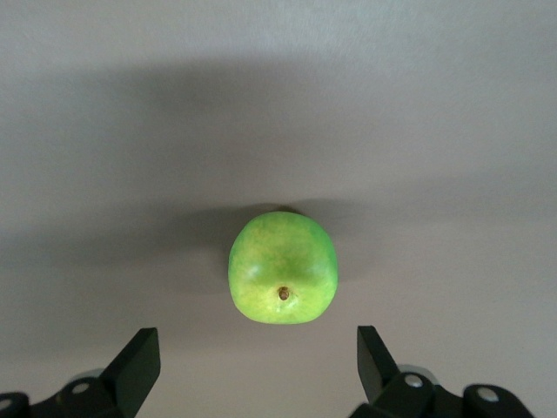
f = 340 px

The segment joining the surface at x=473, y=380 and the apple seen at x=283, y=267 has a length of 28.5 cm.
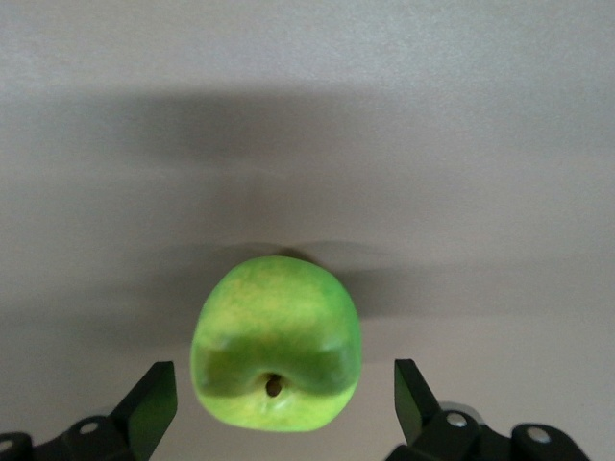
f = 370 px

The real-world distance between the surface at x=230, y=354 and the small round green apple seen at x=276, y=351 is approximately 1.9 cm.
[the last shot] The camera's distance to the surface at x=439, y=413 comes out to 11.0 cm.
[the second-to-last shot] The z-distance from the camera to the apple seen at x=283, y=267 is 21.7 cm.
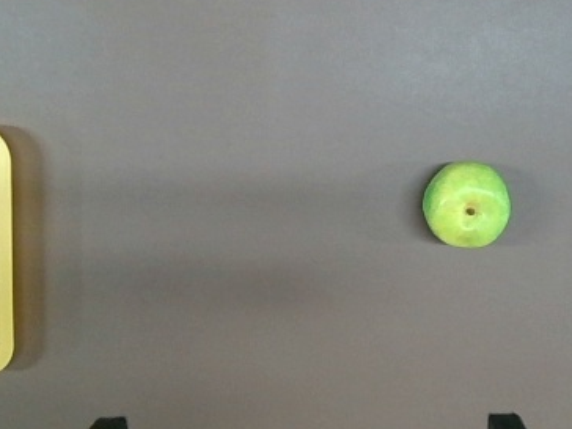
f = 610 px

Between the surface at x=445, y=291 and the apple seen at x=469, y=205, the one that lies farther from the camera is the surface at x=445, y=291.
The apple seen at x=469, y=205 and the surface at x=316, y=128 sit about 17.0 cm from each other.
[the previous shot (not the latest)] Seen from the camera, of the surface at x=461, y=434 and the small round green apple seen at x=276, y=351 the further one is the small round green apple seen at x=276, y=351.
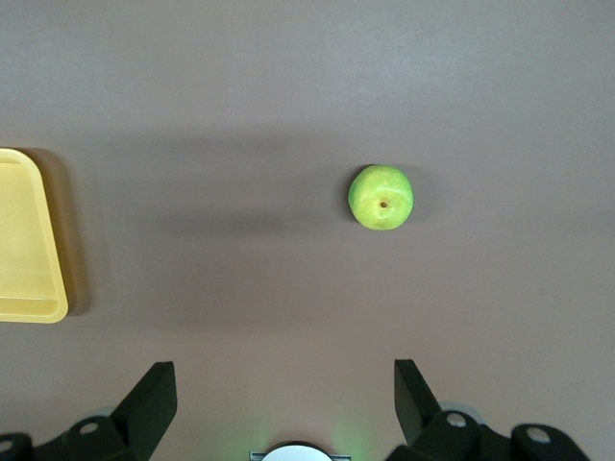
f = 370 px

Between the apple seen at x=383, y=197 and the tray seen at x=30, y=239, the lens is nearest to the apple.
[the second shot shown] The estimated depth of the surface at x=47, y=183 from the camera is 18.8 cm.
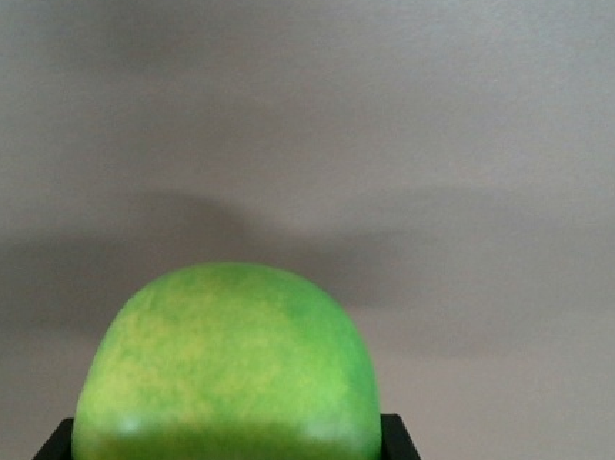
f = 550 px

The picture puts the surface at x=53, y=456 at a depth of 12.5 cm.
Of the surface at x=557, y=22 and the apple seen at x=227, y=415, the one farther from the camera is the surface at x=557, y=22.
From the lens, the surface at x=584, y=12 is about 19.3 cm away.
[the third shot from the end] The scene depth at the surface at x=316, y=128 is 60.4 cm.
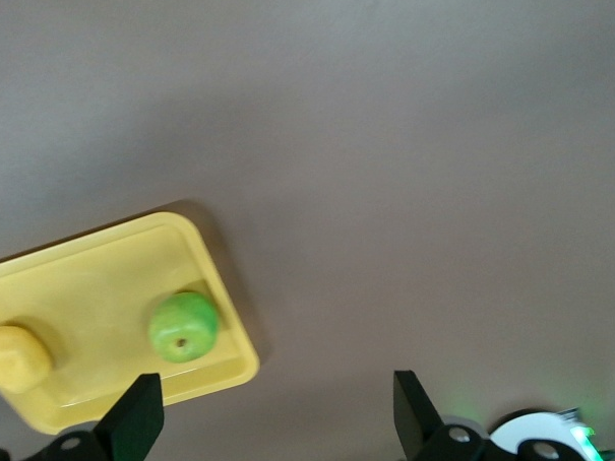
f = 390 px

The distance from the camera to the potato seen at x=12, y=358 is 47.4 cm.
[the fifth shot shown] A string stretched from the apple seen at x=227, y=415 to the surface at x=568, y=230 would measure 17.1 cm.
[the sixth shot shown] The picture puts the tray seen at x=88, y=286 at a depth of 48.2 cm.
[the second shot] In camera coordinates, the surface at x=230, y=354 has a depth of 15.1 cm.
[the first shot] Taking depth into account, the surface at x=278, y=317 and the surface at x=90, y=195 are 17.1 cm apart.
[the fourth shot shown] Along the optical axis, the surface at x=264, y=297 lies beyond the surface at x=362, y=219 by 10.8 cm.
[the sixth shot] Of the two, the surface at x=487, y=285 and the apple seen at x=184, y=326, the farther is the surface at x=487, y=285.
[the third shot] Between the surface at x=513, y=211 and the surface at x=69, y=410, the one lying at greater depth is the surface at x=69, y=410.
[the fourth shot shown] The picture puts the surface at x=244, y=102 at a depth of 47.3 cm.
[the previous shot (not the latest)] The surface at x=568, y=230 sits 22.9 cm from the camera.
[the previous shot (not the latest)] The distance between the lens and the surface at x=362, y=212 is 22.2 cm.
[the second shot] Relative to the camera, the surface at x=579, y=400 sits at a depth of 23.8 cm.
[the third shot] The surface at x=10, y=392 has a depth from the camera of 70.5 cm.
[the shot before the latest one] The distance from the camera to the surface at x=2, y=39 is 18.9 cm.
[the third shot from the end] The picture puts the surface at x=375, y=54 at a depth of 44.8 cm.
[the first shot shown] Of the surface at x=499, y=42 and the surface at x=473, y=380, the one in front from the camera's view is the surface at x=499, y=42.
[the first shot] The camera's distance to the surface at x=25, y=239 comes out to 27.4 cm.
